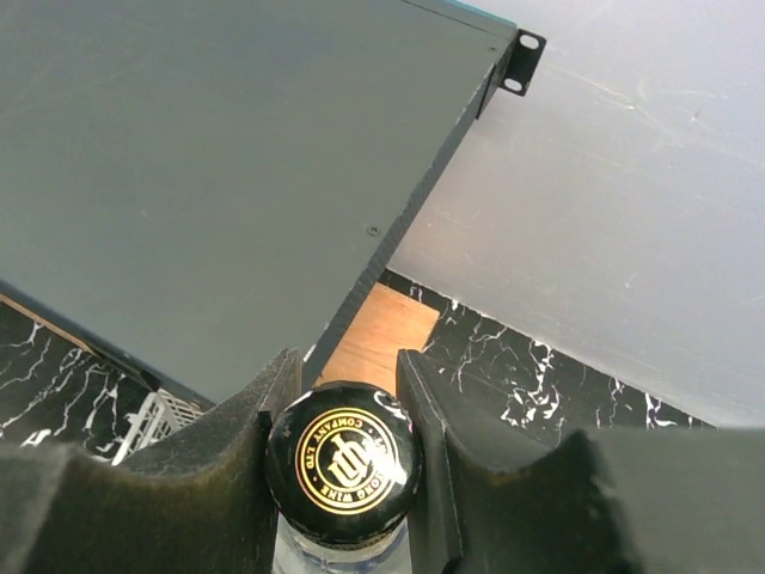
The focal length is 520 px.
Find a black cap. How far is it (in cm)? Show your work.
Position in the image: (342, 465)
Edges: (307, 394), (383, 535)
Size in the image = √((383 − 307)² + (535 − 394)²) = 160 px
Real size ≈ 2.8 cm
Distance from the camera = focal length × real size ÷ size in the image = 520 × 2.8 ÷ 160 = 9.1 cm
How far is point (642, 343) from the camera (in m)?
0.519
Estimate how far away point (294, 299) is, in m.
0.211
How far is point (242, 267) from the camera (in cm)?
21.6
